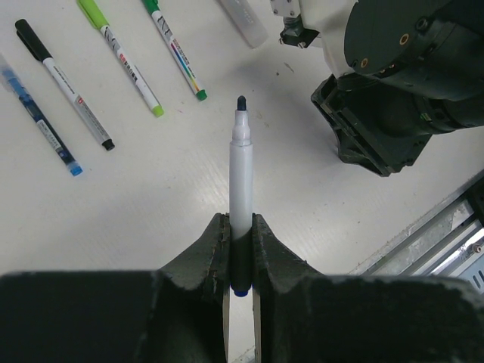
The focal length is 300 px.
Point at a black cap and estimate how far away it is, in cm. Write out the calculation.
Location: (26, 33)
Opposite edges: (17, 21), (44, 59)
Apparent size = sqrt((44 - 17)^2 + (59 - 21)^2) = 47 px
Physical size ≈ 4.0 cm
Depth = focal length * physical size / apparent size = 300 * 4.0 / 47 = 25.5 cm
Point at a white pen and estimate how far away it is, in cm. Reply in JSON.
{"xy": [240, 178], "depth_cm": 11.3}
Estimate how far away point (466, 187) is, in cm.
37.5
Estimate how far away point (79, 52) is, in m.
0.287
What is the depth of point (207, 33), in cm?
31.5
